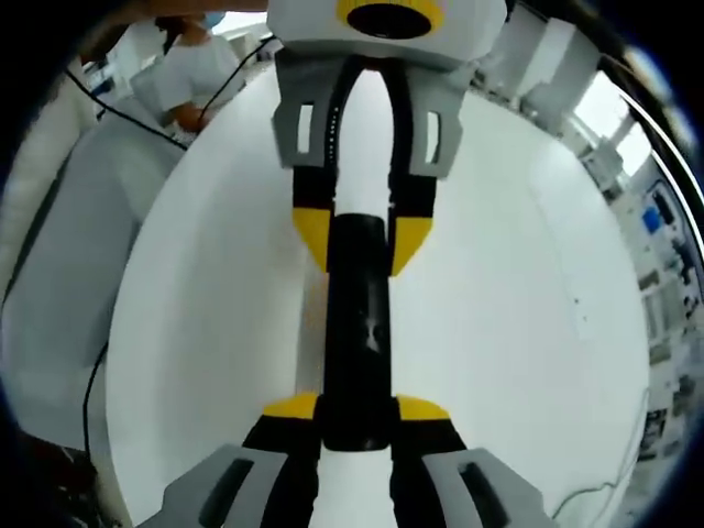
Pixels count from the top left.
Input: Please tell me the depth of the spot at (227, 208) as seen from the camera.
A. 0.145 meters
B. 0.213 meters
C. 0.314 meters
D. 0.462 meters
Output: B.
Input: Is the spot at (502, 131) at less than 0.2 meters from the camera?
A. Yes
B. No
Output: B.
